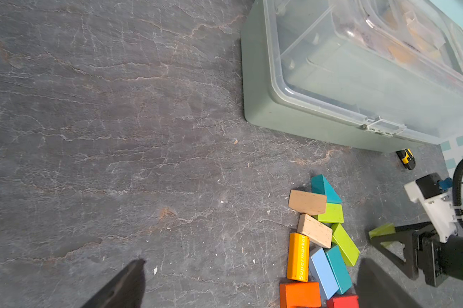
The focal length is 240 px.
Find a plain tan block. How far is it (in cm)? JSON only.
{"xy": [305, 202], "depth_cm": 37.9}
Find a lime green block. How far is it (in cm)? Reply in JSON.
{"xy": [341, 237], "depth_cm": 39.7}
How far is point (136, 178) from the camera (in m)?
0.286
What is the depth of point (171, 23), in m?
0.388
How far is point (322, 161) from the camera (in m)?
0.458
